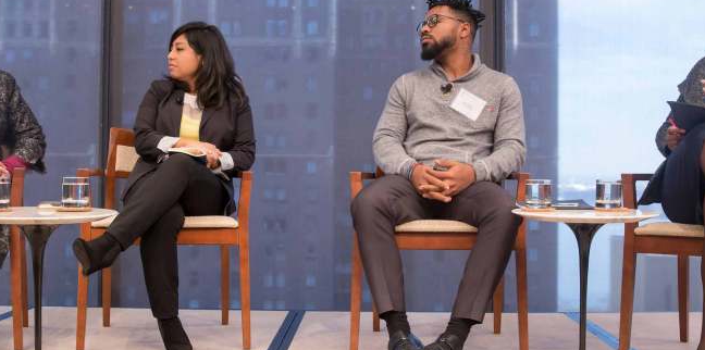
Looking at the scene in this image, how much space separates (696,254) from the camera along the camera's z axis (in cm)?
247

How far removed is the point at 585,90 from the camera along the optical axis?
380cm

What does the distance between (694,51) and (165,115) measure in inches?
96.0

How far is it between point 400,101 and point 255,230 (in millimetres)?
1136

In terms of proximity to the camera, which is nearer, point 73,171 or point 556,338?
point 556,338

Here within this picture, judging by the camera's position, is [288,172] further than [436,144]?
Yes

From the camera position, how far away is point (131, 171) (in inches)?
126

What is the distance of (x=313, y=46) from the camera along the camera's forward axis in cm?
385

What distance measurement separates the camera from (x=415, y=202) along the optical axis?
283 cm

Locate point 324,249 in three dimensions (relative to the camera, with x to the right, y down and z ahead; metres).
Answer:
(-0.13, 0.36, 3.86)

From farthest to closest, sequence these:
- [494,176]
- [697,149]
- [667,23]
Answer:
[667,23] > [494,176] > [697,149]

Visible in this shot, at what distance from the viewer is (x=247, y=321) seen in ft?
9.09

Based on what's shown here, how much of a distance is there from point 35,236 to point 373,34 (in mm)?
2167

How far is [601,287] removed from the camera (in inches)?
147

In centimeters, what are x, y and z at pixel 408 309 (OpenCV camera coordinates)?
(26, 63, 377)

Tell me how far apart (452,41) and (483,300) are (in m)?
1.10

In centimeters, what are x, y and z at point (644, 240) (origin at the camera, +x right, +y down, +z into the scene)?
(94, 21, 257)

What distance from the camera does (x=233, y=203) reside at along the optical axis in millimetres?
3017

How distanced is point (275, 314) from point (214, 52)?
117cm

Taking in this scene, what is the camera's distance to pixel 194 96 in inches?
126

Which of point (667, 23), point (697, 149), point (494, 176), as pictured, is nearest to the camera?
point (697, 149)

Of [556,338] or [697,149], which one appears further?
[556,338]

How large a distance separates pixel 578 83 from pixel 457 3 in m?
0.95
